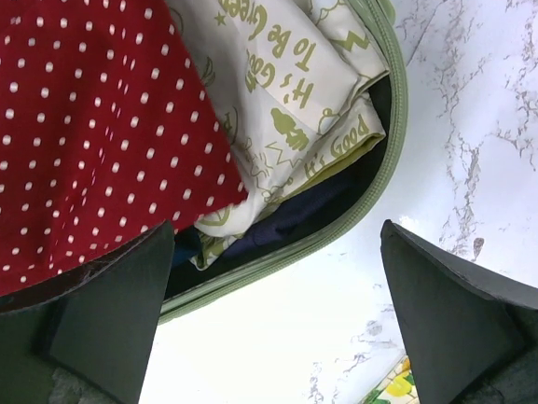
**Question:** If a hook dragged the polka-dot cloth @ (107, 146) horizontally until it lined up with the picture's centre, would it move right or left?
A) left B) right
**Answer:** B

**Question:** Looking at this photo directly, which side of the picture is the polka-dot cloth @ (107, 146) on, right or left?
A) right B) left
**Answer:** B

